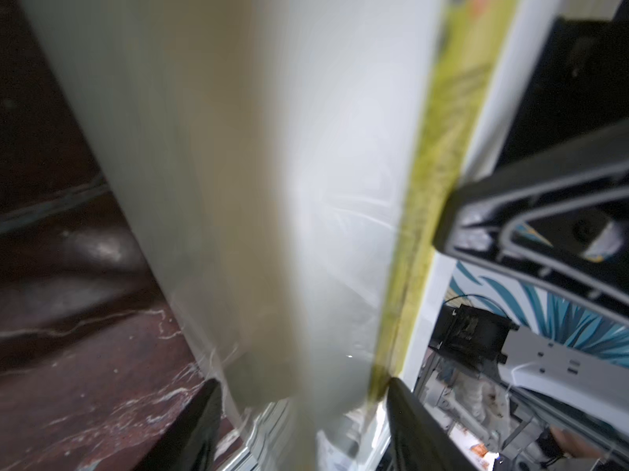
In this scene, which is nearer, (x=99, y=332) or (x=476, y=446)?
(x=99, y=332)

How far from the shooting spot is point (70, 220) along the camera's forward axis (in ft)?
0.219

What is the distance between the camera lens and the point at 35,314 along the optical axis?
69 millimetres

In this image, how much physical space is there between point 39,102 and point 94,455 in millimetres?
123

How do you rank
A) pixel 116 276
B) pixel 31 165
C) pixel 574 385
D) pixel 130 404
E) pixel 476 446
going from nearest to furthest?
pixel 31 165, pixel 116 276, pixel 130 404, pixel 574 385, pixel 476 446

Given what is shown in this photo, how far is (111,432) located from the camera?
0.103 m

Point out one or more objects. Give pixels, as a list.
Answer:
- label strip (435,163)

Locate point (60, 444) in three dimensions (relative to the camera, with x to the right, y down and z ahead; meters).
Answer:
(-0.090, 0.069, 0.089)

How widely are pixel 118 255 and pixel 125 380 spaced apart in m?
0.052

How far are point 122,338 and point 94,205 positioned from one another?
48mm

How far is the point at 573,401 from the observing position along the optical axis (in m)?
0.325

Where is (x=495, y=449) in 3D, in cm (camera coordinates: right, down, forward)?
(38.5, 42.7, 58.4)

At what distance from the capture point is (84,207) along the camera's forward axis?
68 millimetres

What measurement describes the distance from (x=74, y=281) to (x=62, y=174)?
0.030m

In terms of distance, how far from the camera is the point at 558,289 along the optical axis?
7.0 cm

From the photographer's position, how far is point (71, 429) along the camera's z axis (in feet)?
0.295

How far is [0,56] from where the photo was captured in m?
0.048

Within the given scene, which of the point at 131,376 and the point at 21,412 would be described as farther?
the point at 131,376
